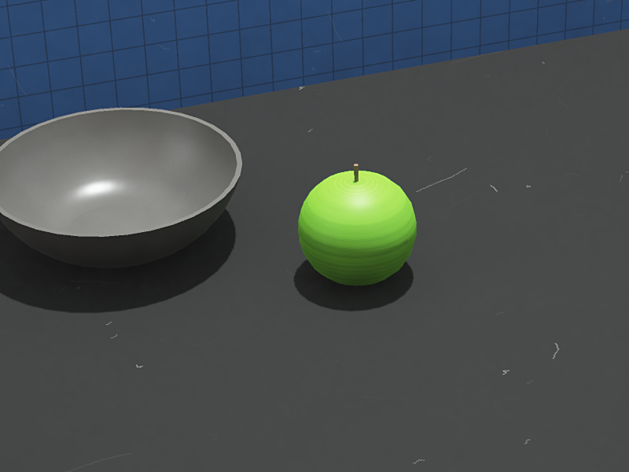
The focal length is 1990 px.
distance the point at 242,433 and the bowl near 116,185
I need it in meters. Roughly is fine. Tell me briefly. approx 0.26 meters
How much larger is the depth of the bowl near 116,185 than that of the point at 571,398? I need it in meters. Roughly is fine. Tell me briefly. 0.18 meters.
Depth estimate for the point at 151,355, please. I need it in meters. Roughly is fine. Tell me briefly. I'd estimate 1.07 meters.
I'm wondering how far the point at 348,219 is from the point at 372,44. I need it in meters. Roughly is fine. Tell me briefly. Roughly 0.51 meters.
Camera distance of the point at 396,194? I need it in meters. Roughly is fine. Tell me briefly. It's roughly 1.11 meters from the lens.
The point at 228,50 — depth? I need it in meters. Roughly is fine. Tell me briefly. Around 1.55 meters.
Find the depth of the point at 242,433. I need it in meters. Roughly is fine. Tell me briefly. Roughly 1.01 meters from the viewpoint.
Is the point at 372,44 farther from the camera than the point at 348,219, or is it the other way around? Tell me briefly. Farther: the point at 372,44
